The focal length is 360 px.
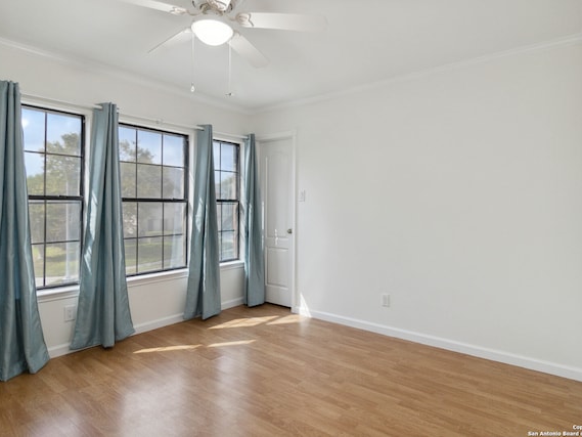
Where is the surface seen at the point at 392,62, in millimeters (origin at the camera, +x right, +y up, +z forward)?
(919, 1412, 3302)

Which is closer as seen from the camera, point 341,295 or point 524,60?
point 524,60

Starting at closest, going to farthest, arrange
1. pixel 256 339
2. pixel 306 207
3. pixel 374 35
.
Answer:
pixel 374 35 → pixel 256 339 → pixel 306 207

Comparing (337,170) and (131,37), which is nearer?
(131,37)

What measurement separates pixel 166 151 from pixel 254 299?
2.15 m

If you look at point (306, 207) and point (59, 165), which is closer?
point (59, 165)

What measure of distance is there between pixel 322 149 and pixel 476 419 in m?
2.96

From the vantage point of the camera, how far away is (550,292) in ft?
9.46

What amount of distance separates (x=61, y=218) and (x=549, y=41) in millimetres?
4326

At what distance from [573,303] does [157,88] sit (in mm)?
4272

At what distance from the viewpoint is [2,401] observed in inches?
95.0

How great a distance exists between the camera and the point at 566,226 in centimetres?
282

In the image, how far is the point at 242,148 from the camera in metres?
4.93

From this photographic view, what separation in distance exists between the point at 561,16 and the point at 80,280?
14.1ft

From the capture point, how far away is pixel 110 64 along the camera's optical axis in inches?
133

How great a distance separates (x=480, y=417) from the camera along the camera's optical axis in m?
2.29

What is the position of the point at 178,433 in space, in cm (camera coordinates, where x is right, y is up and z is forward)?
(-65, -125, 210)

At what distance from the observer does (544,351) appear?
291cm

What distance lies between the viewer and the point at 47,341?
10.2 ft

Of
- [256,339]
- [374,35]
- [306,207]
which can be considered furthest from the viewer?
[306,207]

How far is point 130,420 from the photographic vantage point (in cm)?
223

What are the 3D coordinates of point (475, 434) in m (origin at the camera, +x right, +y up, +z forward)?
(1.07, -1.25, 2.11)

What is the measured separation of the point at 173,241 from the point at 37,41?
221cm
